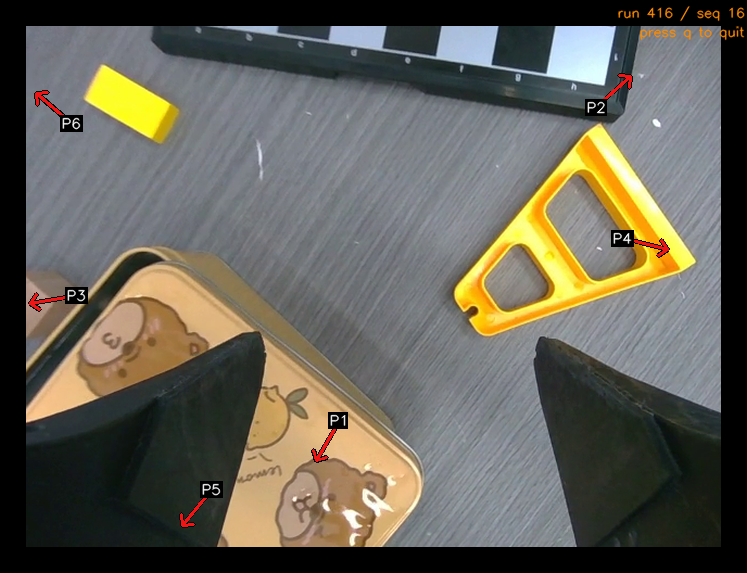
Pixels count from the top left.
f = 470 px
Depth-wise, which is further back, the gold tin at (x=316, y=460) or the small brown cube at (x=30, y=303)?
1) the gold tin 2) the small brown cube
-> 2
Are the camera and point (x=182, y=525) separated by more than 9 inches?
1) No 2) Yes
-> 1
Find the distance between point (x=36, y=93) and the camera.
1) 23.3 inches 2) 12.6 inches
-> 2
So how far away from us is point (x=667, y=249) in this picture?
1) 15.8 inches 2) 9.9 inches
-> 2
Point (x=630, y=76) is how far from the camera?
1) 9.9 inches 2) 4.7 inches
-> 1
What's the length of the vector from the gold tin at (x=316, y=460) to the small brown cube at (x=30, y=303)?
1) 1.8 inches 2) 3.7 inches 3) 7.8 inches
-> 3
